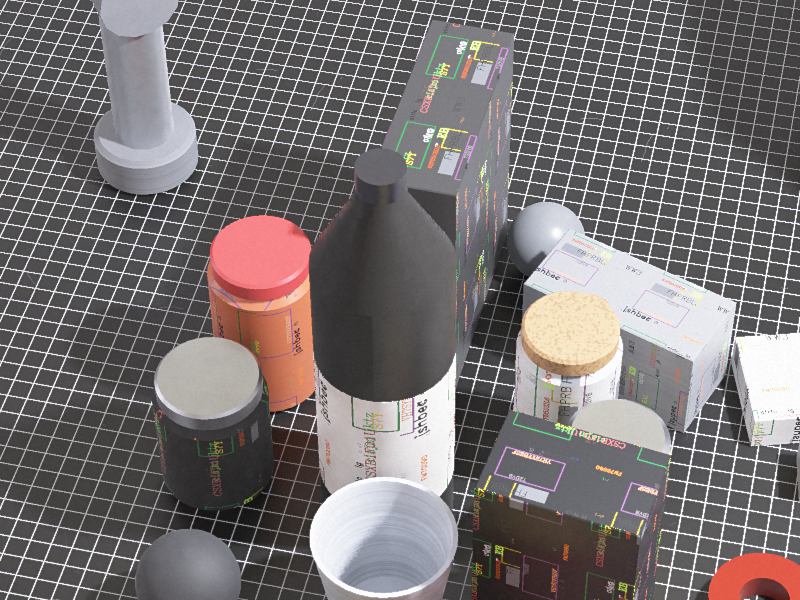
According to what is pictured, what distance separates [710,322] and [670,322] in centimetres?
2.7

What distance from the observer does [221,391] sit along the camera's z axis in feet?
4.777

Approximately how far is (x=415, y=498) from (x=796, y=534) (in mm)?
264

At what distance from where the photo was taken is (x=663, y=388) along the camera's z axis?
5.044 ft

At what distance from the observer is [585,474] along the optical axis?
1322mm

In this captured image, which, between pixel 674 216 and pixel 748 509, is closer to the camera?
pixel 748 509

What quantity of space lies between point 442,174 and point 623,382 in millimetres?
215

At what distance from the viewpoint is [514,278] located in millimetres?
1656

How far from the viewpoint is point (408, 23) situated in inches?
72.64

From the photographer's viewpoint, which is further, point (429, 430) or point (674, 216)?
point (674, 216)

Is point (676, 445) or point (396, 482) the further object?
point (676, 445)

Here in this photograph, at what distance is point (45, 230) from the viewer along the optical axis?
1.692m

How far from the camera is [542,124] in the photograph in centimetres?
176.4

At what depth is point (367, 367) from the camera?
4.447ft

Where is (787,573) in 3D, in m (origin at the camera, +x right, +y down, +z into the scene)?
(0.247, 0.175, 1.456)

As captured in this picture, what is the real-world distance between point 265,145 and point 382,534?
0.412 meters

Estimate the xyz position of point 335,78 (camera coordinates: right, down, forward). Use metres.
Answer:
(-0.051, -0.175, 1.802)
